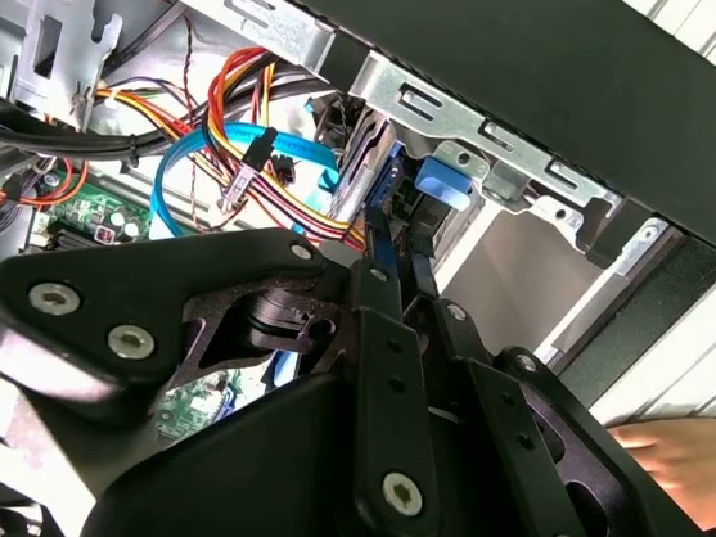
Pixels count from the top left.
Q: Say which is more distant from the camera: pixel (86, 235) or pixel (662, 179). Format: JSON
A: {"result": "pixel (86, 235)"}
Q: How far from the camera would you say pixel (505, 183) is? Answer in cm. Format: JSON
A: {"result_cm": 16.1}
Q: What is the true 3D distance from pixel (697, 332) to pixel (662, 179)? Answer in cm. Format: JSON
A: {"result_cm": 29.5}
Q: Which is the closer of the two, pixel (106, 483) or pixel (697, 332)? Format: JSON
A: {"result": "pixel (106, 483)"}
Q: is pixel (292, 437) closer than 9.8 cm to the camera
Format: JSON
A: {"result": true}
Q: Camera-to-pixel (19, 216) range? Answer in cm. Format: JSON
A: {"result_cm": 31.4}
